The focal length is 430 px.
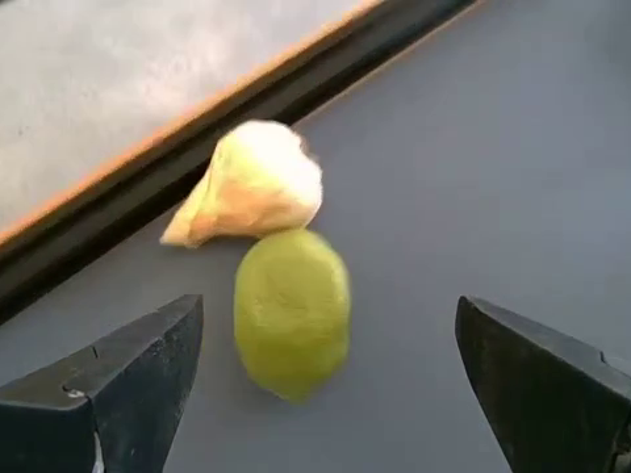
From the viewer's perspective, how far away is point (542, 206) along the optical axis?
19.4 centimetres

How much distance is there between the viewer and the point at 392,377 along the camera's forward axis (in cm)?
16.7

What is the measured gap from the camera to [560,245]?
0.620 ft

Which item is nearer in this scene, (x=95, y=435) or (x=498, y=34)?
(x=95, y=435)

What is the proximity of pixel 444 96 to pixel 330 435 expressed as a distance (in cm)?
15.9

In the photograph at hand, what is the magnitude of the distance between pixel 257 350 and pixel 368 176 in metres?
0.094

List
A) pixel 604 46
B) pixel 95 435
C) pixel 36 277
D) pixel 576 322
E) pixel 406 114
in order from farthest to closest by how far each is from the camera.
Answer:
pixel 604 46 > pixel 406 114 > pixel 576 322 > pixel 36 277 > pixel 95 435

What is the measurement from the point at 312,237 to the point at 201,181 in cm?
5.3

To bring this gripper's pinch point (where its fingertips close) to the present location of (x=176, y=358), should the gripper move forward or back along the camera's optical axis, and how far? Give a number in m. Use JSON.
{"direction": "back", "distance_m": 0.023}

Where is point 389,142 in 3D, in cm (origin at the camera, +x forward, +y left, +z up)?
(19.7, -3.4, 4.3)

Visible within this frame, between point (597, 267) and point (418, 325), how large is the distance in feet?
0.274

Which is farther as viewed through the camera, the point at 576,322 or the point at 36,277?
the point at 576,322

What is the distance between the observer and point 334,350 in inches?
5.44

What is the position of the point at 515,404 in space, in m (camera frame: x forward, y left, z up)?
(0.084, -0.039, -0.033)

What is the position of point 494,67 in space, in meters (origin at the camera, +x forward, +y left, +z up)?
(0.214, -0.088, 0.083)

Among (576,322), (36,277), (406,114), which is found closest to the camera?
(36,277)

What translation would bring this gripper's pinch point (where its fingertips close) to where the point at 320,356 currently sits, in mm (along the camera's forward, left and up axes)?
(27, 3, -19)

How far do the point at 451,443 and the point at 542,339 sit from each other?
10.0 centimetres

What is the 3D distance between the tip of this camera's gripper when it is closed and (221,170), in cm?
7.2

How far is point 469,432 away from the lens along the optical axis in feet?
0.537

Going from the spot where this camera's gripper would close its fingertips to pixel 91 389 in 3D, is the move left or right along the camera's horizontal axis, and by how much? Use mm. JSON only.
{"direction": "left", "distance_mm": 36}

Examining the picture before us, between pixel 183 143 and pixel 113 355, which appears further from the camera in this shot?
pixel 183 143

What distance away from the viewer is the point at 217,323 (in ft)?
0.549

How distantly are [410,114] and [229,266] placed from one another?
10.9 cm

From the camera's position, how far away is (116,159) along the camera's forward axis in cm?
16.9

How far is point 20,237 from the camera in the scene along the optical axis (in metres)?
0.155

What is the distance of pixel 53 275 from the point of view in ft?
0.527
